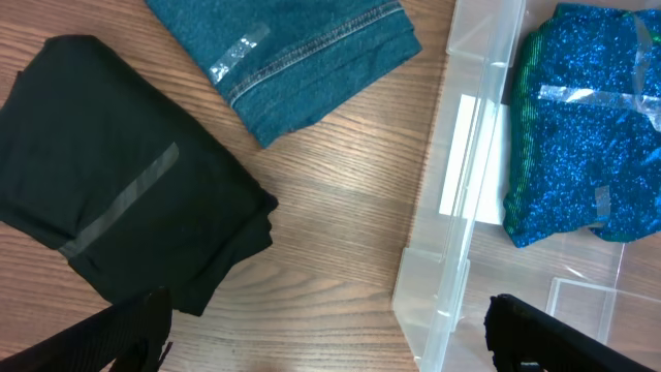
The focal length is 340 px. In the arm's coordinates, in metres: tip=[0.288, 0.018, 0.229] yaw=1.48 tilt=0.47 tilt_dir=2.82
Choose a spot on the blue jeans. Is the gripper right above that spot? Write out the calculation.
Blue jeans: pixel (290, 55)
Going straight down, the gripper lands at: (303, 220)
Error right in the picture ≈ -0.013 m
Error up in the picture ≈ 0.146 m
Picture right, in the arm's axes = (cos(yaw), sin(yaw)) = (cos(1.48), sin(1.48)) = (0.091, 0.996)
Picture up, in the arm's axes = (-sin(yaw), cos(yaw)) = (-0.996, 0.091)
Move = error right × picture right + error up × picture up = -0.013 × (0.091, 0.996) + 0.146 × (-0.996, 0.091) = (-0.147, 0.000) m
Goal = tip + move = (0.288, 0.018) + (-0.147, 0.000) = (0.141, 0.018) m
Distance to move = √((-0.147)² + 0.000²) = 0.147 m
Lined up (within 0.02 m)? 0.147 ≥ 0.02, so no
